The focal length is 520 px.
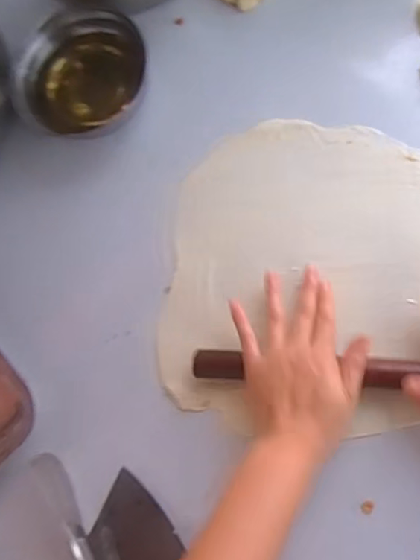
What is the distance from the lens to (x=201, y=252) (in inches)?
20.16

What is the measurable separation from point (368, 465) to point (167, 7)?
1.666 feet

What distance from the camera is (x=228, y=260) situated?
1.656 ft

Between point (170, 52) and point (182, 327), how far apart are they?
0.306 metres

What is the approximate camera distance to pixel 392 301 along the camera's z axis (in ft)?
1.499

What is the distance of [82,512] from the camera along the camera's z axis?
1.670ft

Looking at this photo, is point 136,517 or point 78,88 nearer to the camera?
point 136,517

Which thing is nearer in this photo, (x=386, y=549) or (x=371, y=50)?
(x=386, y=549)

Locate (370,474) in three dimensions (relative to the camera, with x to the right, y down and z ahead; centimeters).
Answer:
(14.0, 16.8, 43.8)

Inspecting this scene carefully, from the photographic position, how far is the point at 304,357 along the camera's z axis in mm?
428

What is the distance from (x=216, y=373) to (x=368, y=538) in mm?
193

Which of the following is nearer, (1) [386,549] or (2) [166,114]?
(1) [386,549]

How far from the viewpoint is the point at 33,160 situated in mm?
600

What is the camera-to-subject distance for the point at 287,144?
50.0cm

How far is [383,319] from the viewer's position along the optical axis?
454 millimetres

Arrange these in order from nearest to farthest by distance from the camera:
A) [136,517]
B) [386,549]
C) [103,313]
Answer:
[386,549]
[136,517]
[103,313]

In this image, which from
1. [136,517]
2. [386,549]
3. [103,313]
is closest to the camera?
[386,549]

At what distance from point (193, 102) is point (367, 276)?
0.295 m

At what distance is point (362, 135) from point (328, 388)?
0.811 ft

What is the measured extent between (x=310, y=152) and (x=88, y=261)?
0.966 feet

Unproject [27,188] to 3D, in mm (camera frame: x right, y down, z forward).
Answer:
(-191, -99, 605)

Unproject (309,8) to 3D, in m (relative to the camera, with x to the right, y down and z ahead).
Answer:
(0.113, -0.303, 0.569)

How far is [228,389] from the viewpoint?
0.486 m
